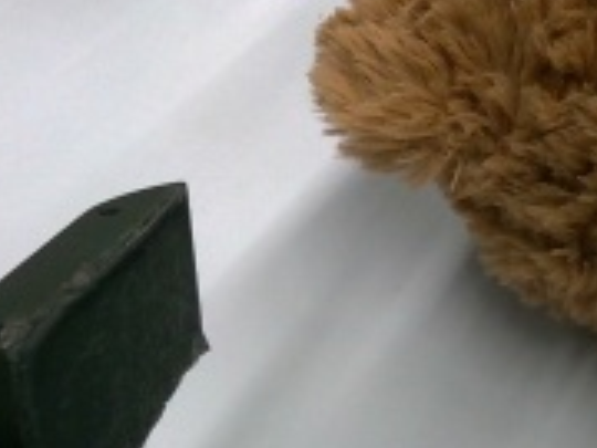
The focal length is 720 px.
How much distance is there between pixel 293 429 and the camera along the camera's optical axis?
209 millimetres

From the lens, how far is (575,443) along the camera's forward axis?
0.620ft

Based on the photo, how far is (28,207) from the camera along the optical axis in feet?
0.922

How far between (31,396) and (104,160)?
22.9cm

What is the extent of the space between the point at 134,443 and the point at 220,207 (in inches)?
7.11

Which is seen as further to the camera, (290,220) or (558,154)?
(290,220)

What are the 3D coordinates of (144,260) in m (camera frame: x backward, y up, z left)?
(-0.087, -0.004, 0.017)

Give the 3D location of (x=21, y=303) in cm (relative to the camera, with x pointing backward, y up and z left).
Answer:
(-7.3, -0.7, 2.5)

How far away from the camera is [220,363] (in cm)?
22.7

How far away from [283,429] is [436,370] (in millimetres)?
46

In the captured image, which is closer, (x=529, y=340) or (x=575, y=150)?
(x=575, y=150)

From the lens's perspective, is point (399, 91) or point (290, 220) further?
point (290, 220)

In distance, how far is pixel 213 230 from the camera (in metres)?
0.258

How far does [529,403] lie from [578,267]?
7.3 cm

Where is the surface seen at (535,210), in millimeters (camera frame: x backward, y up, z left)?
(-136, 2, -46)

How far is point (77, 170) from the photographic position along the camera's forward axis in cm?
28.8

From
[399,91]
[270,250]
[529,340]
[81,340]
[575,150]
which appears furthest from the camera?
[270,250]

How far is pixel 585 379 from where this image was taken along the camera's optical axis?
7.81 inches

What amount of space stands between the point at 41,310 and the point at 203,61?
0.257 m

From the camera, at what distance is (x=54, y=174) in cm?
28.9

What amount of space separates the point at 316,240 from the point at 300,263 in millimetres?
11

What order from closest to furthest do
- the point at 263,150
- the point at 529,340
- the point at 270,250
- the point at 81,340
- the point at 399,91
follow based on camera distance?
the point at 81,340
the point at 399,91
the point at 529,340
the point at 270,250
the point at 263,150

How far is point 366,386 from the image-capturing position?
0.698ft
